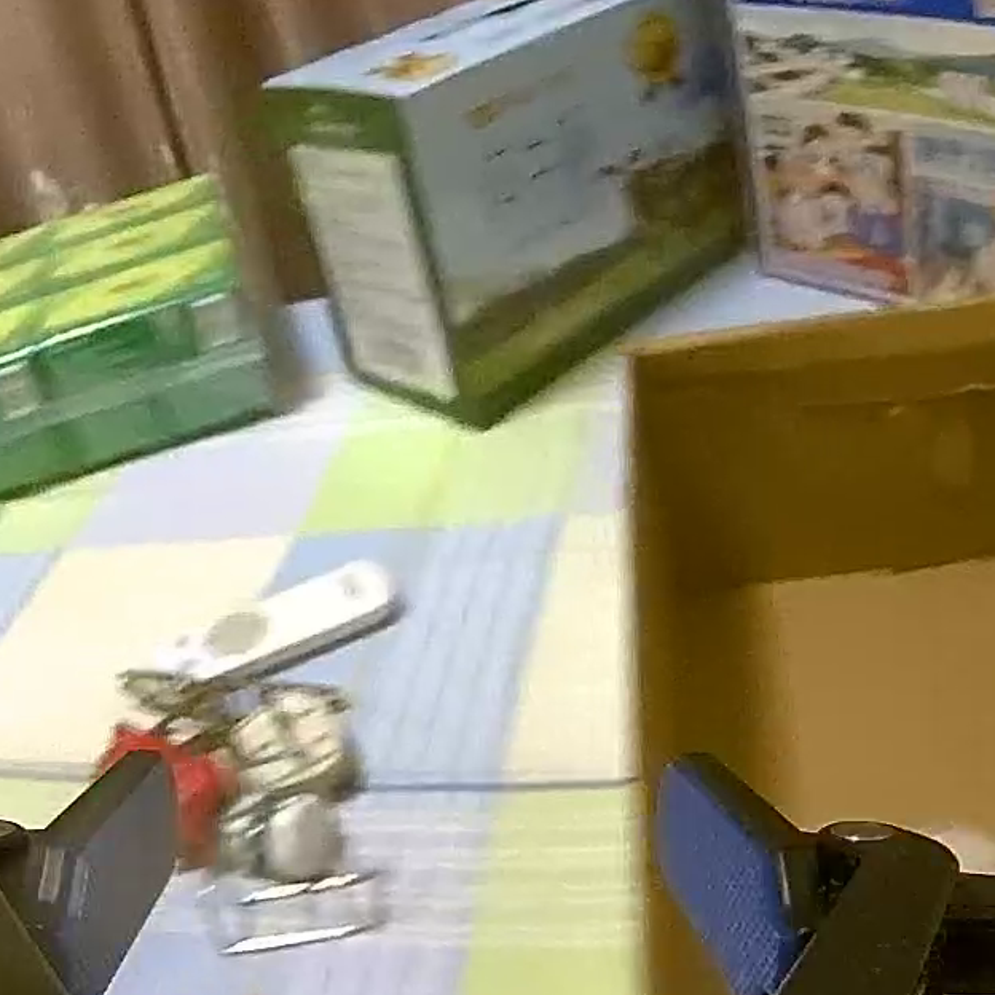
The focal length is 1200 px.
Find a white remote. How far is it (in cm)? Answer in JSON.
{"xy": [337, 606], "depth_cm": 55.9}
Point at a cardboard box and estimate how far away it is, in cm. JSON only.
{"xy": [860, 621], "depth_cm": 48.3}
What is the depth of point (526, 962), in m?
0.391
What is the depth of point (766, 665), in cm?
47.5
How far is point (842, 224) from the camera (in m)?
0.685
